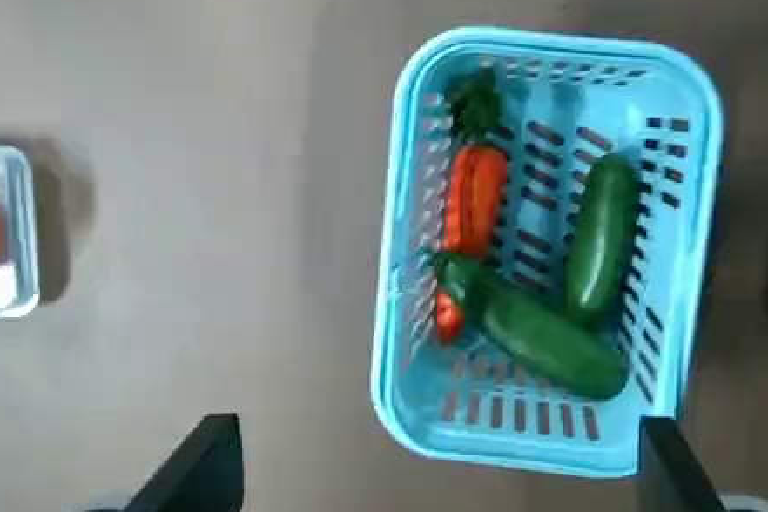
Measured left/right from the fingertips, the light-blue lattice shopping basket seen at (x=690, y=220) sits 14 centimetres right.
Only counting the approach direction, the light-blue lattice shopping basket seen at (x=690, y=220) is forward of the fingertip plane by 27 centimetres.
